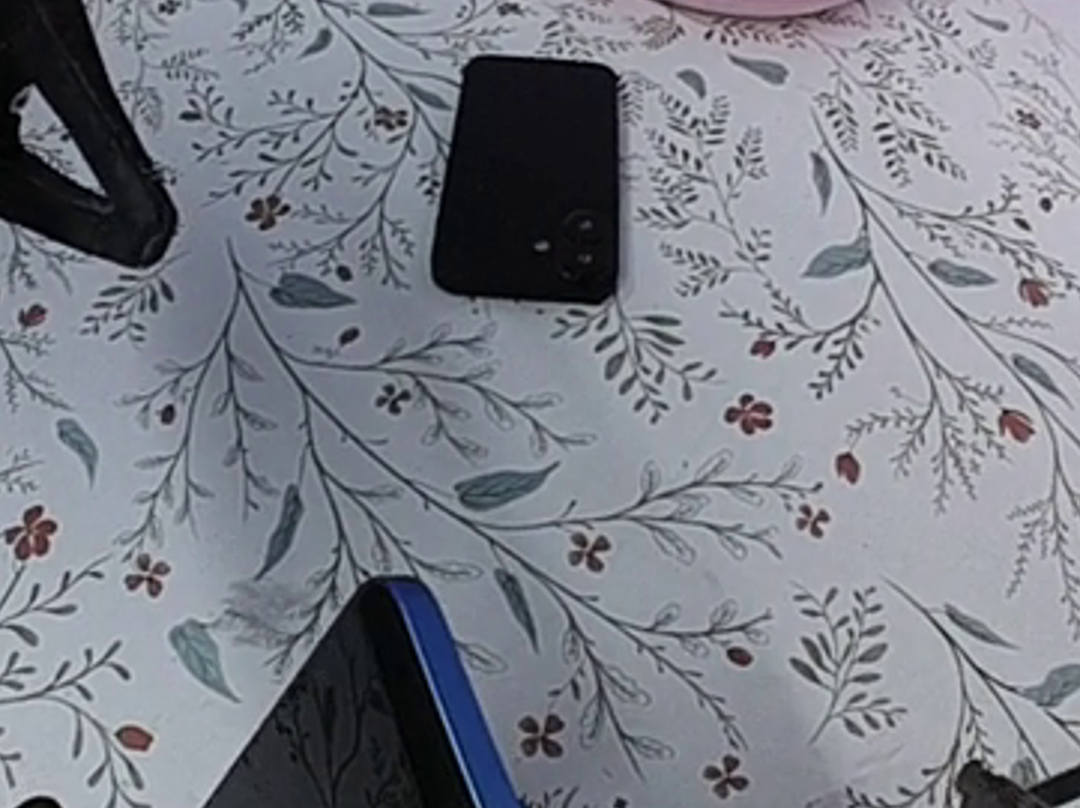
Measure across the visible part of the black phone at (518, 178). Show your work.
True size ≈ 7.2 cm
Edges: (445, 174), (622, 185)
Apparent size = √((622 − 445)² + (185 − 174)²) = 177 px
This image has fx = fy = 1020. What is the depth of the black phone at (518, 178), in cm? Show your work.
Depth = focal length × true size ÷ apparent size = 1020 × 7.2 ÷ 177 = 41.5 cm
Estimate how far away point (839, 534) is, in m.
0.320
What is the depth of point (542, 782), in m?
0.268
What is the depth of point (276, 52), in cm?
48.1
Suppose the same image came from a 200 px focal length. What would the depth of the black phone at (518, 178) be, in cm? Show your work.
Depth = focal length × true size ÷ apparent size = 200 × 7.2 ÷ 177 = 8.1 cm
